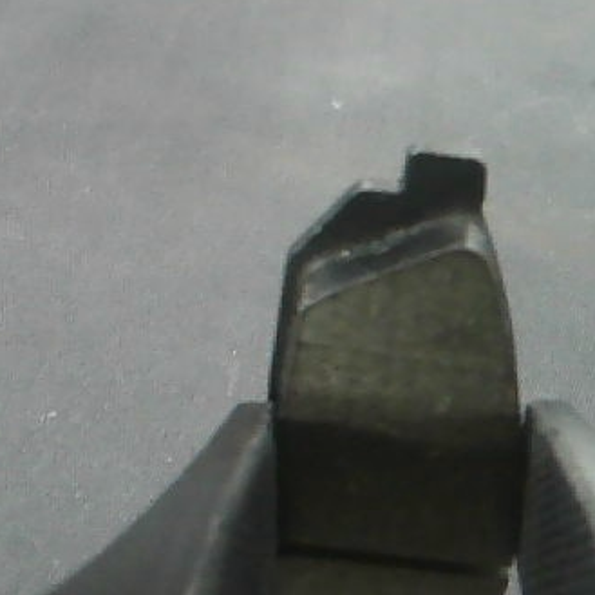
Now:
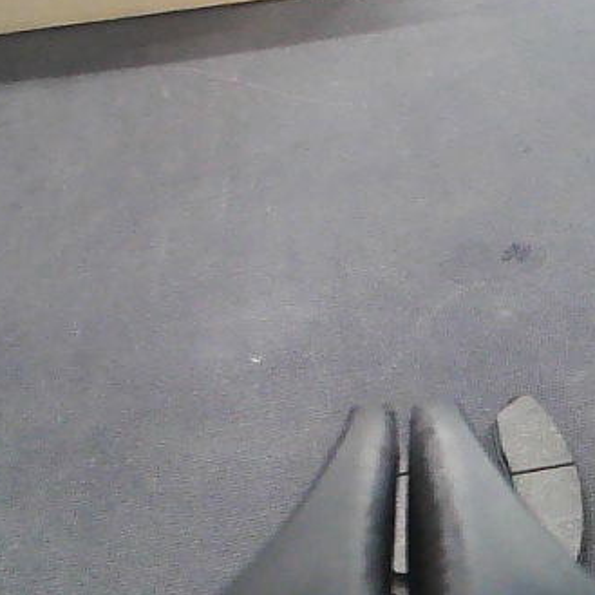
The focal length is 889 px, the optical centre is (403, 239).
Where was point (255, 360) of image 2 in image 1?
[336, 105]
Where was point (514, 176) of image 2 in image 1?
out of view
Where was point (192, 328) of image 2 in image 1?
[281, 64]
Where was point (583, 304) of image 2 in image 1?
out of view
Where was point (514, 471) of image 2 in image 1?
[564, 249]
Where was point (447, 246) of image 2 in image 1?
[540, 62]
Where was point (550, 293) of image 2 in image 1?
out of view
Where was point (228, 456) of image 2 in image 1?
[296, 174]
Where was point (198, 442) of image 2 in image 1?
[270, 155]
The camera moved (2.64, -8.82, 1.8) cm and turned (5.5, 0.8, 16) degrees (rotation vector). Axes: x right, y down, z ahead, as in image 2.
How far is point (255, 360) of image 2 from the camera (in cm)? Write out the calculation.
Match in image 1: (336, 105)
Lens distortion: small
With the camera's turn undone = (336, 105) rotated by (-5.5, -0.8, -16) degrees = (302, 215)
Shift in y = 215 - 360 = -145 px
Pixels from centre = 215 - 239 = -24 px
Depth = (focal length × move down - pixels from centre × move ahead) / shift = (889 × (-8.82) - (-24) × 1.8) / (-145) = (-7840.98 - (-43.2)) / (-145) = -7797.78 / (-145) = 53.8 cm
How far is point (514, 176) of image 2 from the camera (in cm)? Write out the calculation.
Match in image 1: out of view, so can't triangulate
Estimated depth ≈ 66.1 cm
